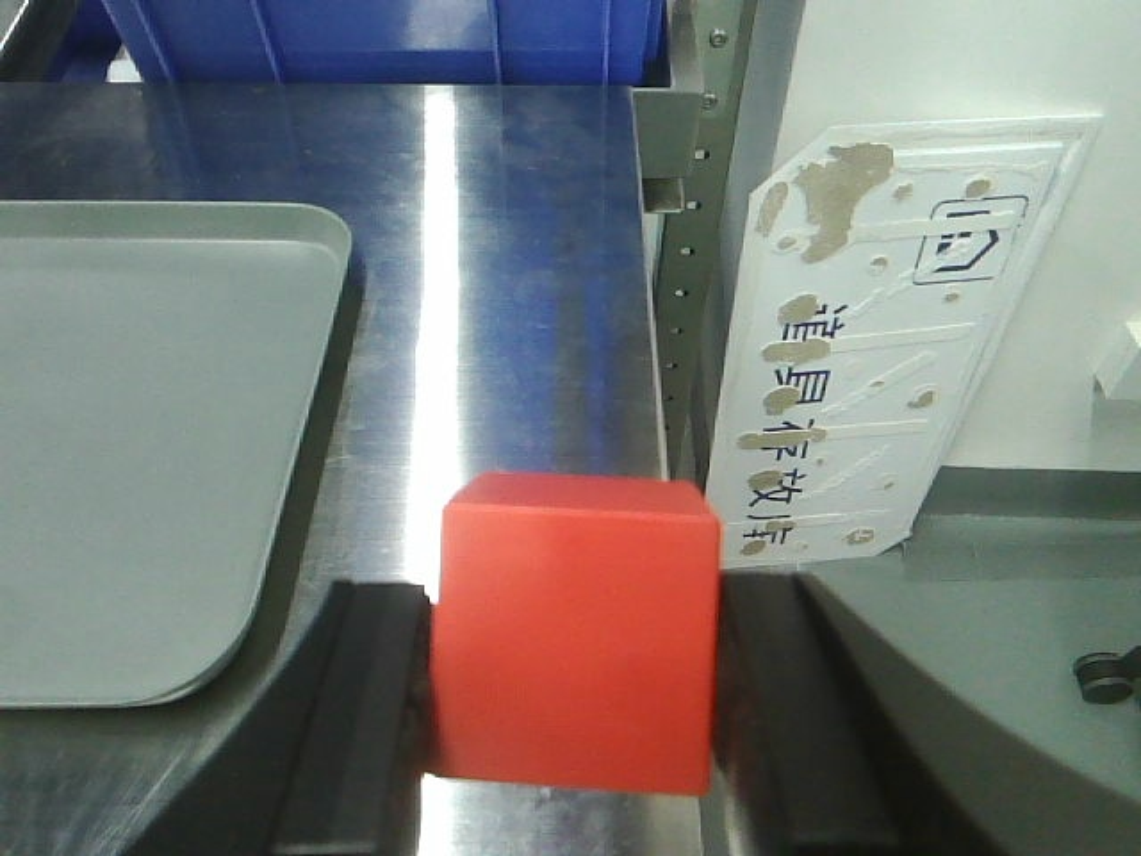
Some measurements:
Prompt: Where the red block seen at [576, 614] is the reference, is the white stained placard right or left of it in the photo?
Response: Right.

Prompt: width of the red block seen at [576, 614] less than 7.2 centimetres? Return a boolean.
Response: True

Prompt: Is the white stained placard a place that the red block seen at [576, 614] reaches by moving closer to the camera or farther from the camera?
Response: Farther.

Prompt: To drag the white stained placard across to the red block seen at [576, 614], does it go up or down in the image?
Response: Down.

